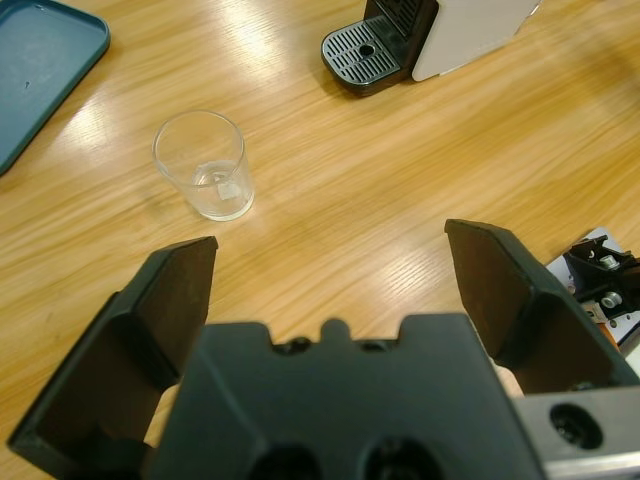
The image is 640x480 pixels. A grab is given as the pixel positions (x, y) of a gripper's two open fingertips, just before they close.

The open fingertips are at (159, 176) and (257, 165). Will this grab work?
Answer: Yes

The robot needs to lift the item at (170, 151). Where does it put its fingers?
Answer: [[160, 182], [252, 144]]

